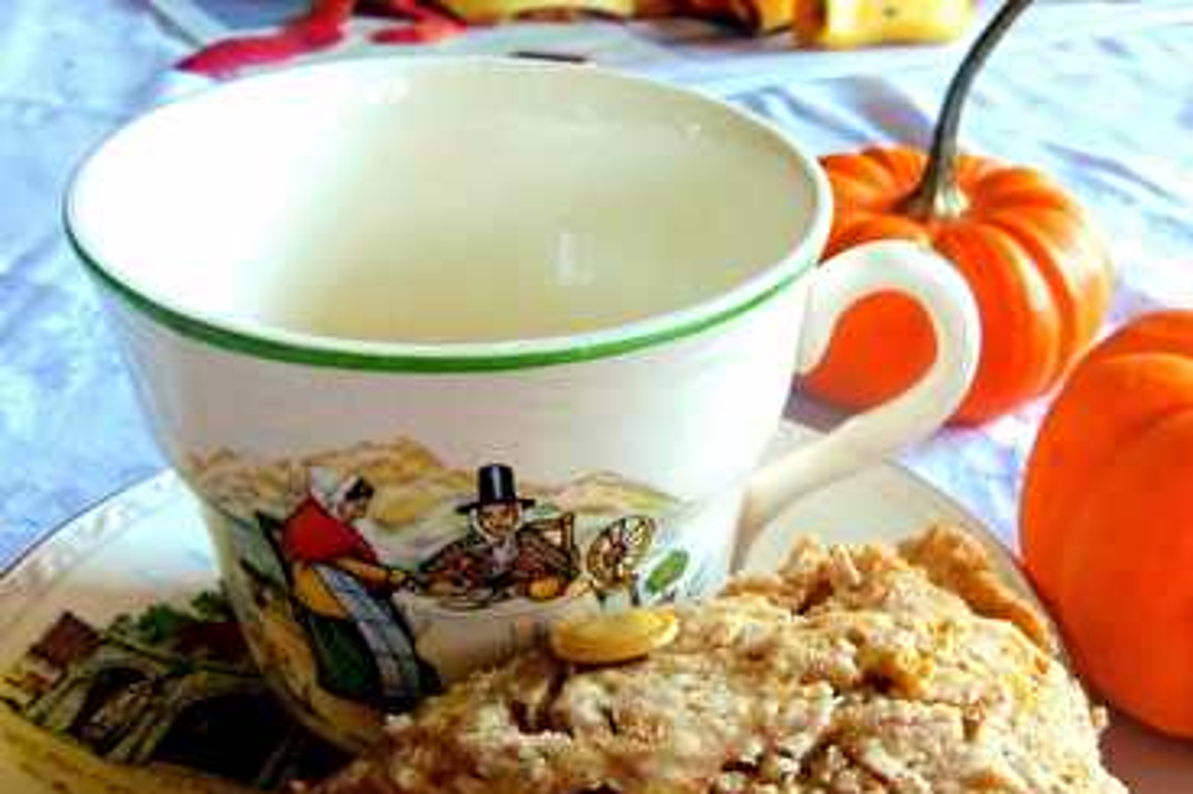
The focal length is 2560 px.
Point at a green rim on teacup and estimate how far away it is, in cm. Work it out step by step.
Position in the image: (491, 348)
Opposite edges: (89, 270), (815, 257)
Size in pixels = sqrt((815 - 89)**2 + (270 - 257)**2) = 726 px
Real size ~ 8.3 cm
Distance from the camera = focal length * real size / size in pixels = 2560 * 8.3 / 726 = 29.3 cm
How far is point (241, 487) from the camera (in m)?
0.309
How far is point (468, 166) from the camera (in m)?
0.371
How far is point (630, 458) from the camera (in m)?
0.308
